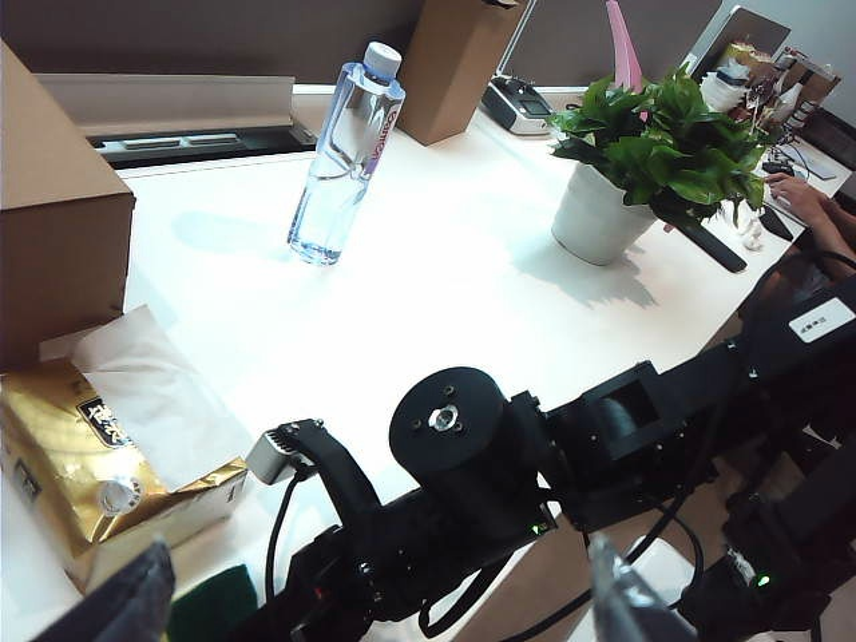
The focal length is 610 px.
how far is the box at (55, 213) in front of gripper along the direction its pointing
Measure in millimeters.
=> About 251 millimeters along the axis.
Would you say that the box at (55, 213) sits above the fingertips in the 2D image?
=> Yes.
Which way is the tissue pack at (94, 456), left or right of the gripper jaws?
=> Pretty sure it's left.
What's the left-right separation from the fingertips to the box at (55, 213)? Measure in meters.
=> 0.201 meters to the left, more or less.
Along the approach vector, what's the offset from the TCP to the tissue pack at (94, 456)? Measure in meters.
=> Roughly 0.204 meters.
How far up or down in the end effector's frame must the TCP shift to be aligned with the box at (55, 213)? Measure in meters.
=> The gripper's vertical error to the box at (55, 213), expressed in its own frame, is 0.029 meters down.
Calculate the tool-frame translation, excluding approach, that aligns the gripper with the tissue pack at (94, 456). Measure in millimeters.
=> You'd move 192 millimeters to the left and 159 millimeters down.
